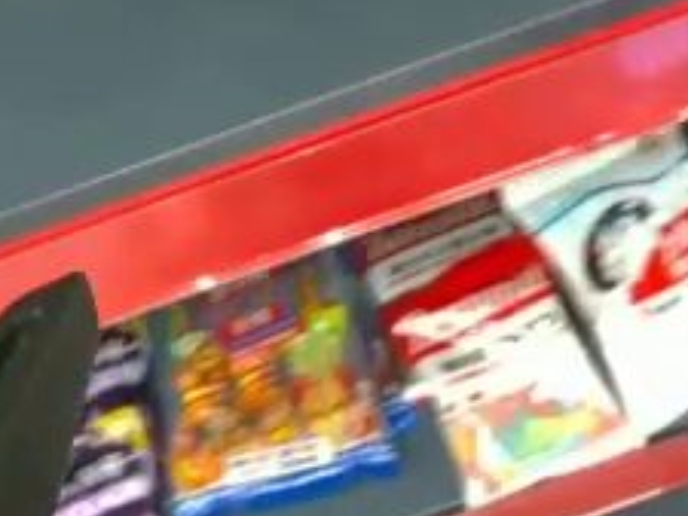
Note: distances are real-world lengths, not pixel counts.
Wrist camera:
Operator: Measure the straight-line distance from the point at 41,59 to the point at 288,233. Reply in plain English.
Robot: Best guess: 0.118 m.
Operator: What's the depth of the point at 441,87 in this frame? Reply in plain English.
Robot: It's about 0.332 m away.
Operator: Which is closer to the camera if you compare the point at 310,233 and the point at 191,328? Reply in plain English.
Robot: the point at 310,233
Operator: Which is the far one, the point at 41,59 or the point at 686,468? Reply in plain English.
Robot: The point at 686,468 is farther.
